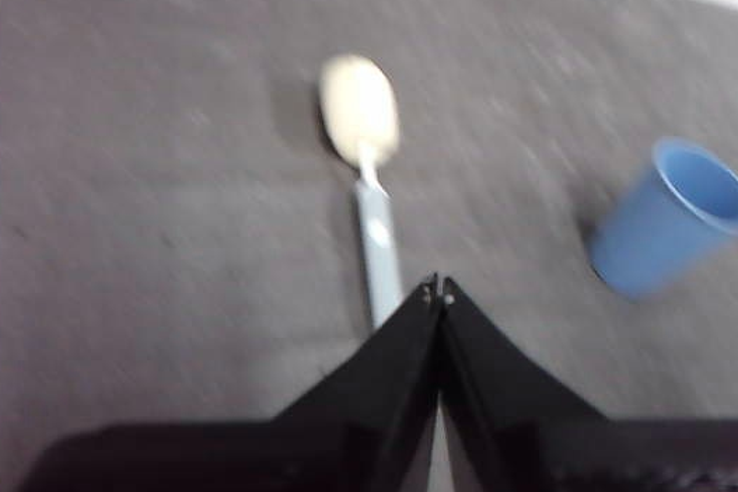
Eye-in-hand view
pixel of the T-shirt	No T-shirt in view.
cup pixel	(x=675, y=219)
